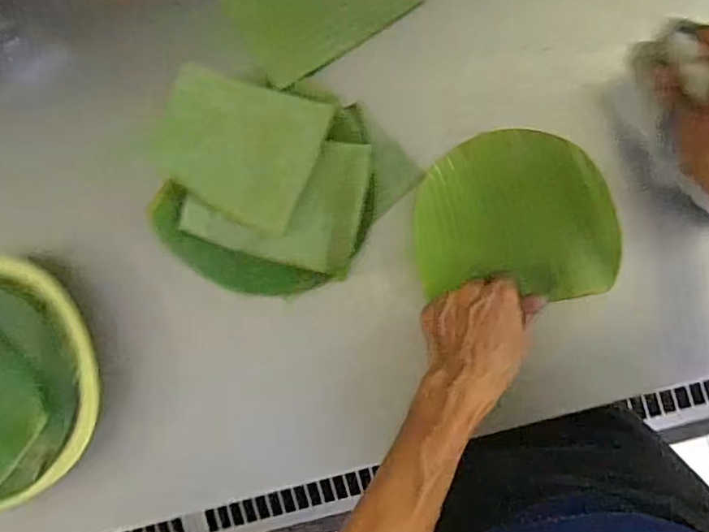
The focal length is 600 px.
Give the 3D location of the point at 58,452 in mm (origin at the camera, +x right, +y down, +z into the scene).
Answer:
(-281, 178, 628)

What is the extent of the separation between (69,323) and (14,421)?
0.112 m

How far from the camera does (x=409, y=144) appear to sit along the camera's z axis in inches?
23.32

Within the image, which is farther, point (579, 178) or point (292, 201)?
point (292, 201)

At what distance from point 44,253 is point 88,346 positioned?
4.69 inches

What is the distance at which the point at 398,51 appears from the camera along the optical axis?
58.8cm

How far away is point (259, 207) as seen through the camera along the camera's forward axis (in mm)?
586

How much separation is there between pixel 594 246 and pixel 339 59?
0.305 metres

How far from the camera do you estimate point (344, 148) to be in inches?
21.86

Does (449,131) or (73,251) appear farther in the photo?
(73,251)

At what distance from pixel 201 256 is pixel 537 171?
334 mm

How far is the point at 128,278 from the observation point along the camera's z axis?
665 mm

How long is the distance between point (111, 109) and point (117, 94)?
0.016 meters

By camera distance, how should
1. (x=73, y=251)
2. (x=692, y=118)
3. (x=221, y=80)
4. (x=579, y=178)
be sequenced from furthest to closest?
1. (x=73, y=251)
2. (x=221, y=80)
3. (x=579, y=178)
4. (x=692, y=118)

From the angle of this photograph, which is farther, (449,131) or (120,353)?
(120,353)

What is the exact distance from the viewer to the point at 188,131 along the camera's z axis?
0.589m

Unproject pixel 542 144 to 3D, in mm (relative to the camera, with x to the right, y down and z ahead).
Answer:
(172, -112, 528)

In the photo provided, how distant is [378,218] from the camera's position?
0.576 metres

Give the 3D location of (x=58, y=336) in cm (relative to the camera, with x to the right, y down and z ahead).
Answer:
(-27.8, 6.5, 61.6)

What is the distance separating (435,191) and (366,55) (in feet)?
0.513

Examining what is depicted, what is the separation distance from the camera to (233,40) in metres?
0.586

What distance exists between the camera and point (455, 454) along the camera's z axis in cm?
42.5

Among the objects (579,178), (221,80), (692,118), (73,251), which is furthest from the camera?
(73,251)
